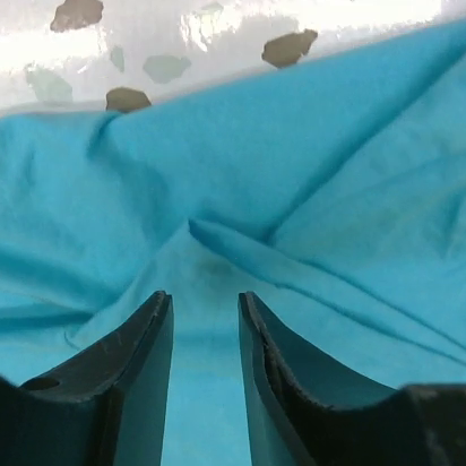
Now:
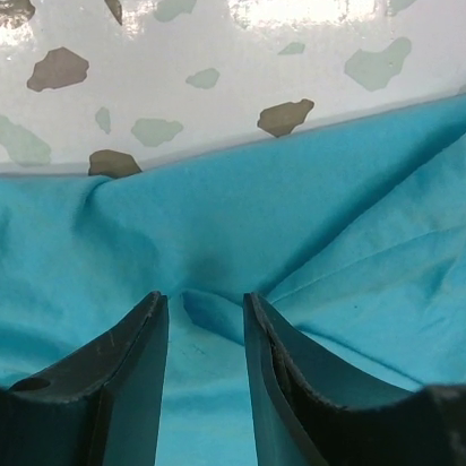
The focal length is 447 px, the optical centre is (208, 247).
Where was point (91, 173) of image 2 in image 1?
[107, 110]
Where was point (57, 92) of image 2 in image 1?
[76, 33]
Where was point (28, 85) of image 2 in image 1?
[51, 28]
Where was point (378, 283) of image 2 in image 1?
[387, 215]
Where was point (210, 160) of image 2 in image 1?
[215, 91]
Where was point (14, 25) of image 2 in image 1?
out of view
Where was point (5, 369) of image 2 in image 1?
[31, 296]
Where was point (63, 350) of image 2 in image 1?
[84, 283]
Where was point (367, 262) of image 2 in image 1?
[373, 192]
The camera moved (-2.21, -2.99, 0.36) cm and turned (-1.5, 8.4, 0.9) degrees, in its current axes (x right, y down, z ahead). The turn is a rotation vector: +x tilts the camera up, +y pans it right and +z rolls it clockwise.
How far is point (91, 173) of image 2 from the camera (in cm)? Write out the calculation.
Same point in image 1: (107, 110)
Lens distortion: small
Corrected for the turn = (107, 110) rotated by (1.5, -8.4, -0.9) degrees = (32, 93)
Disparity in y = 93 − 173 = -80 px
Pixels from centre = 93 − 247 = -154 px
Depth = (focal length × move down − pixels from centre × move ahead) ÷ disparity = (447 × (-2.99) − (-154) × 0.36) ÷ (-80) = (-1336.53 − (-55.44)) ÷ (-80) = -1281.09 ÷ (-80) = 16.0 cm
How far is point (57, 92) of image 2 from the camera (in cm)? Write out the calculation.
Same point in image 1: (76, 33)
Lens distortion: small
Corrected for the turn = (76, 33) rotated by (1.5, -8.4, -0.9) degrees = (-5, 8)
Disparity in y = 8 − 92 = -84 px
Pixels from centre = 8 − 247 = -239 px
Depth = (focal length × move down − pixels from centre × move ahead) ÷ disparity = (447 × (-2.99) − (-239) × 0.36) ÷ (-84) = (-1336.53 − (-86.04)) ÷ (-84) = -1250.49 ÷ (-84) = 14.9 cm
